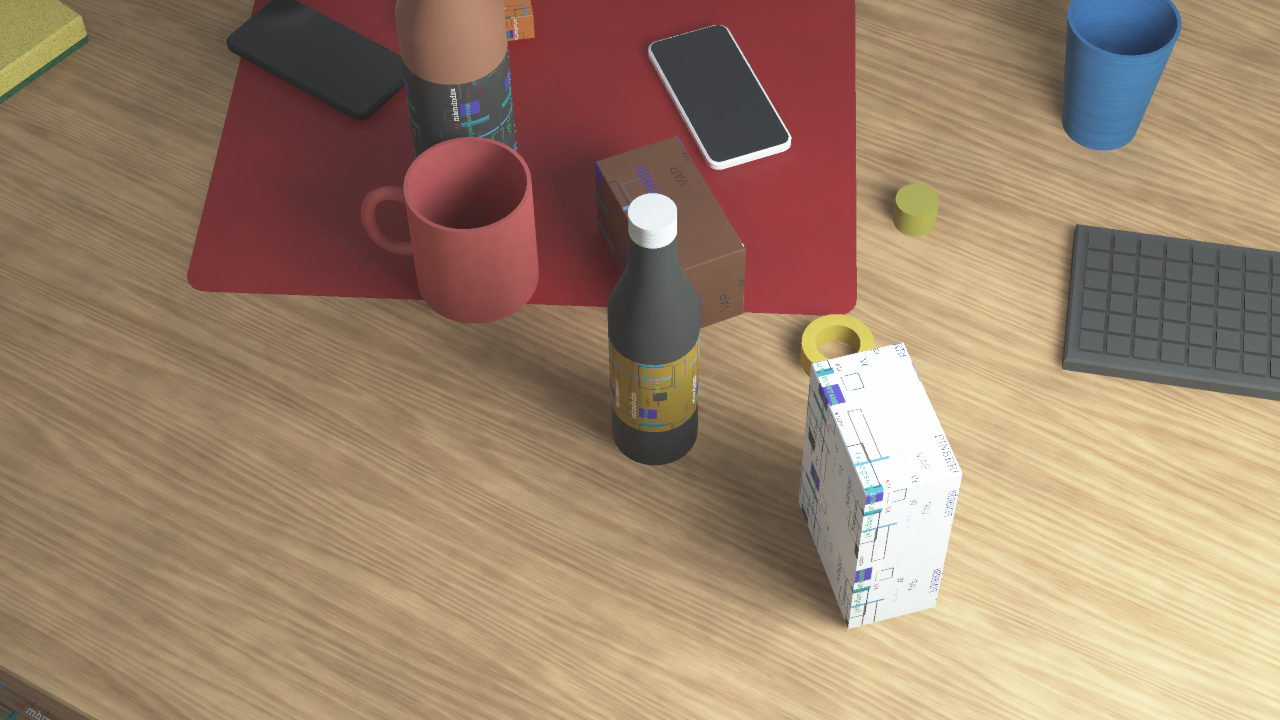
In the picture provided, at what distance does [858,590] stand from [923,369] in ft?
0.737

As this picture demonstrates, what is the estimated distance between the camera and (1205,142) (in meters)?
1.598

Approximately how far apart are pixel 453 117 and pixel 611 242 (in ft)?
0.506

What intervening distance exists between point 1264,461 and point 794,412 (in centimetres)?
32.4

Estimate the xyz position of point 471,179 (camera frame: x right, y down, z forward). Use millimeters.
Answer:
(-123, -132, 1502)

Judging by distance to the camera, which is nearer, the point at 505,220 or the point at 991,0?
the point at 505,220

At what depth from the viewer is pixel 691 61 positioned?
1645 millimetres

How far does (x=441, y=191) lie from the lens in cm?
150.1

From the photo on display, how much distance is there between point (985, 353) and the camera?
4.845 feet

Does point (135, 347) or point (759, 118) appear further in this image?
point (759, 118)

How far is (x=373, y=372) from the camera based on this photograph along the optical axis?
147.3 centimetres

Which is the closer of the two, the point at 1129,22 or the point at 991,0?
the point at 1129,22

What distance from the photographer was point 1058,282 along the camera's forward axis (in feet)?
4.971

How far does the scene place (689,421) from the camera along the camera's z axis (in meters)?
1.400

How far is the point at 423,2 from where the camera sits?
1395mm

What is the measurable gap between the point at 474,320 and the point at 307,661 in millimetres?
292

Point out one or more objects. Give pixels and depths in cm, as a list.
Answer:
- box (877, 484): 122.1 cm
- bottle (654, 341): 131.1 cm

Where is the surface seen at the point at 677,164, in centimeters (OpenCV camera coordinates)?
(2.7, -14.1, 149.0)
